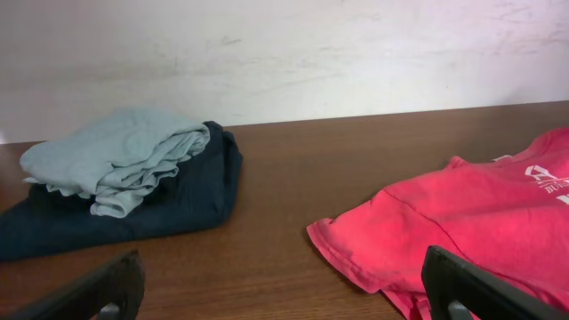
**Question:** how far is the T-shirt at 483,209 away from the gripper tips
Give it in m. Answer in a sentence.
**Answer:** From the fingertips, the distance to the T-shirt at 483,209 comes to 0.328m.

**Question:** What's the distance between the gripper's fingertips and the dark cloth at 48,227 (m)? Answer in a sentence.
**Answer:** The straight-line distance between the gripper tips and the dark cloth at 48,227 is 0.338m.

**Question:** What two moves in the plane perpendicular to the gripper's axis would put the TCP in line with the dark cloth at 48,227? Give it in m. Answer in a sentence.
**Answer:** Aligning the claw with the dark cloth at 48,227 in gripper coordinates takes 0.258m to the left and 0.130m down.

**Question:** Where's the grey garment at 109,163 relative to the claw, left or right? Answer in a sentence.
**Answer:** Measured against the claw, the grey garment at 109,163 lies left.

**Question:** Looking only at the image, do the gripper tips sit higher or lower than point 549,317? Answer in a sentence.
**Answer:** The gripper tips are higher in the image.

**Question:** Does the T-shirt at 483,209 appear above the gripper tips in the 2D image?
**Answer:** Yes.

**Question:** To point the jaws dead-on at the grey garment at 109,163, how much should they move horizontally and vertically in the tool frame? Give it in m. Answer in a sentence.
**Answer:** The alignment correction needed for the grey garment at 109,163 in the tool frame is 0.196m to the left and 0.071m down.

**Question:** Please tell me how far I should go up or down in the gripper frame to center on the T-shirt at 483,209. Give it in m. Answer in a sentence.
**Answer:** For the arm to point straight at the T-shirt at 483,209, its up/down shift in the gripper's own frame is 0.123m down.

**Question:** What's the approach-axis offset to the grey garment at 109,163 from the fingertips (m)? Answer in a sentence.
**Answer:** The along-axis distance from the fingertips to the grey garment at 109,163 works out to 0.215m.

